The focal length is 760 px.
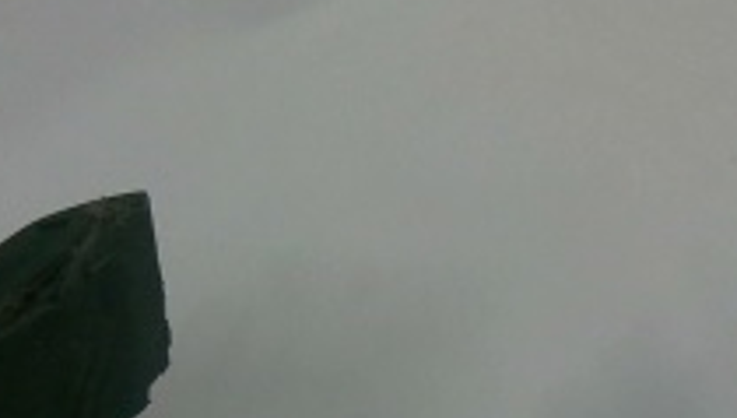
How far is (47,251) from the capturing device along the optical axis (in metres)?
0.08

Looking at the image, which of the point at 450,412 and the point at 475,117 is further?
the point at 475,117

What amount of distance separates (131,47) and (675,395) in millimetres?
176

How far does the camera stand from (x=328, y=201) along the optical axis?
198 millimetres

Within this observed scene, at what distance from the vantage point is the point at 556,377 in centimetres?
16.9

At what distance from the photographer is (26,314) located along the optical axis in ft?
0.23

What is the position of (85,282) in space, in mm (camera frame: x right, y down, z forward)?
(-26, 7, 74)

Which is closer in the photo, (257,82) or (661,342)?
(661,342)

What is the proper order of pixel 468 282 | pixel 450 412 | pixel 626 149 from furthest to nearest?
pixel 626 149, pixel 468 282, pixel 450 412

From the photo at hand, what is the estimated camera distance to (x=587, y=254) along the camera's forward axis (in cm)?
19.0

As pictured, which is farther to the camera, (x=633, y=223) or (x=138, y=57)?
(x=138, y=57)

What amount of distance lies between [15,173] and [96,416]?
14.0cm

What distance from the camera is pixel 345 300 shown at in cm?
18.0

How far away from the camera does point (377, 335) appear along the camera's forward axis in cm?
17.5

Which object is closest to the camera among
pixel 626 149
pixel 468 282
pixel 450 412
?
pixel 450 412

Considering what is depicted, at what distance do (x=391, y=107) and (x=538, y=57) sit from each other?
54mm

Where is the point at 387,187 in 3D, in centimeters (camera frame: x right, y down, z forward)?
(0.6, -0.6, 20.2)

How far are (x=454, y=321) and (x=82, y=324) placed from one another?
0.11 m

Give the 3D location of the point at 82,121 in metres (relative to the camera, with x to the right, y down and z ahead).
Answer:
(-0.074, -0.023, 0.212)

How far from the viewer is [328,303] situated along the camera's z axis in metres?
0.18

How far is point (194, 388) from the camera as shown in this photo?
0.544 feet

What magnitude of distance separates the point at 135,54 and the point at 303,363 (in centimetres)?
11.1

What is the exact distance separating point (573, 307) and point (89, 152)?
12.8cm
